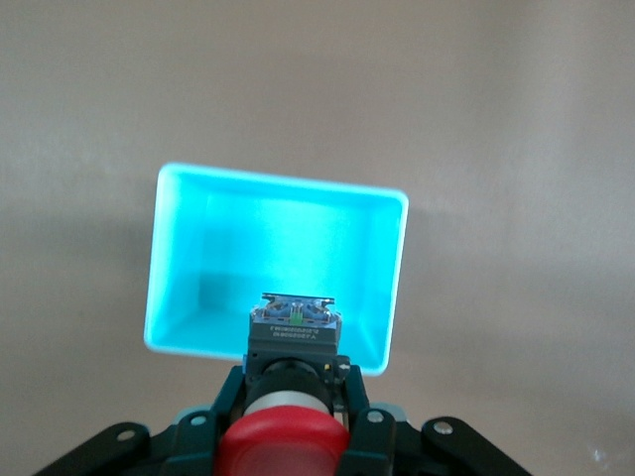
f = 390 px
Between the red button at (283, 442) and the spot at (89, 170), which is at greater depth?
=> The spot at (89, 170).
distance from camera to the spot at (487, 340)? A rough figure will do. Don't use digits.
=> Thirty centimetres.
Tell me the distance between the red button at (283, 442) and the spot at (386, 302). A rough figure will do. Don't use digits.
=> Fourteen centimetres.
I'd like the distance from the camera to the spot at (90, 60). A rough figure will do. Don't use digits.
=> Twenty-eight centimetres.
